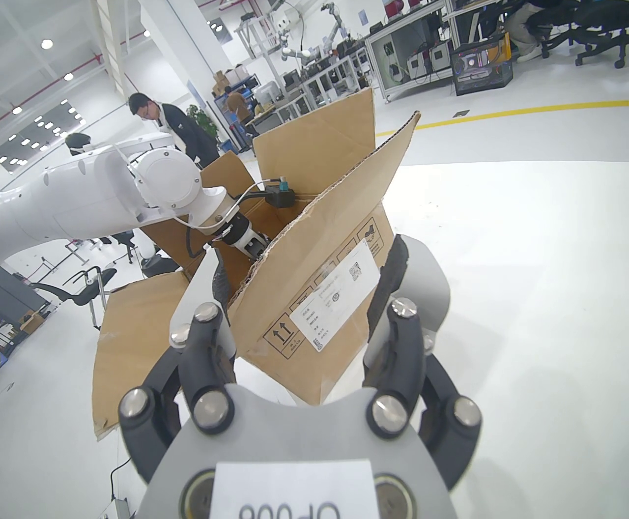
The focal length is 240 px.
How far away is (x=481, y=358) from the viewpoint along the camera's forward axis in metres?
0.255

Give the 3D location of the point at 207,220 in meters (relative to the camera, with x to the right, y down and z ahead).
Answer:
(-0.141, -0.051, 0.340)

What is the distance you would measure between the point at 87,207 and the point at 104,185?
0.118 feet

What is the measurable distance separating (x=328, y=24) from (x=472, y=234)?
255.90 inches

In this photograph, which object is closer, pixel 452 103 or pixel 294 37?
pixel 452 103

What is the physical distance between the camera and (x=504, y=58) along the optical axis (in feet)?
6.506

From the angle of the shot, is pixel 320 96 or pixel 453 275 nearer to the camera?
pixel 453 275

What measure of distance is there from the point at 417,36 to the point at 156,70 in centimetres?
556.5

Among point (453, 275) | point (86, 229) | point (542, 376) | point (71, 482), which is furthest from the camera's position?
point (71, 482)

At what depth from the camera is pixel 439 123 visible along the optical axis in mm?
2215

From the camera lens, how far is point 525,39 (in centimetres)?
218.4

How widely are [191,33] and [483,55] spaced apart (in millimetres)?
5318

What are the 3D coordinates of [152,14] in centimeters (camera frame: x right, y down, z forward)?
(-282.7, -455.8, 395.8)

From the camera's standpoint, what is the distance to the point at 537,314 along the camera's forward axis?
0.254 metres

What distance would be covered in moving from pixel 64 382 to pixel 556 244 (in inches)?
135.39

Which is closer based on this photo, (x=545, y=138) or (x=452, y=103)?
(x=545, y=138)

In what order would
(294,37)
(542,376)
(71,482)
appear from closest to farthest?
1. (542,376)
2. (71,482)
3. (294,37)

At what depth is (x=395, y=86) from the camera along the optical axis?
3407 mm

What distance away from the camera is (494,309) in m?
0.282

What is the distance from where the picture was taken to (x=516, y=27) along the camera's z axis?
2142 mm

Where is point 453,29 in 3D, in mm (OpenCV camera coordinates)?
(1687, -2563, 2351)

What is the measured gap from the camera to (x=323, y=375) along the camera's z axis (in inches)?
10.75

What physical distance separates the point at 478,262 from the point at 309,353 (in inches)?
11.25
